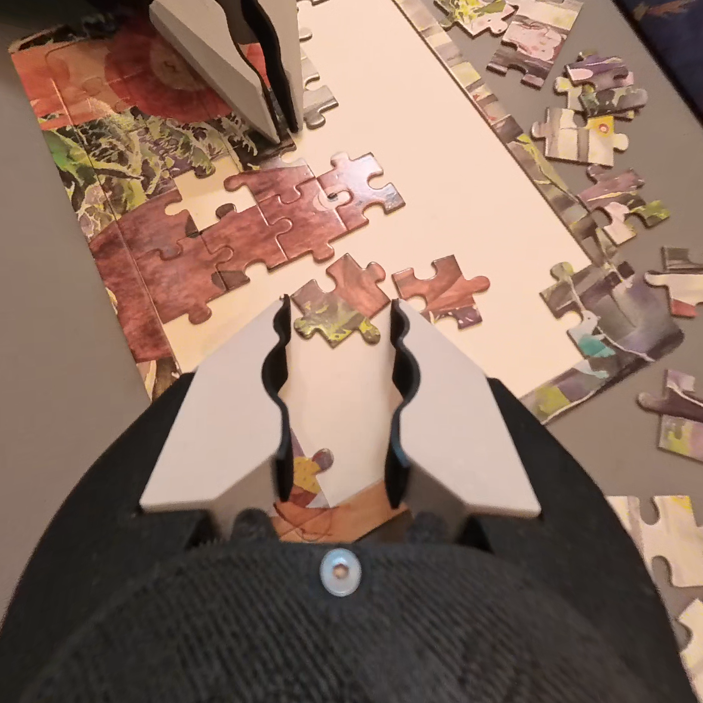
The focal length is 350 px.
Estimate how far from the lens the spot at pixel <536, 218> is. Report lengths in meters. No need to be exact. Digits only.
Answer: 0.17
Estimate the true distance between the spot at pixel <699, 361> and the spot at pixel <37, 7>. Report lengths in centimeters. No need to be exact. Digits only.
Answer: 39
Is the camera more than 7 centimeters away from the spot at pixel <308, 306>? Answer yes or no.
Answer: yes
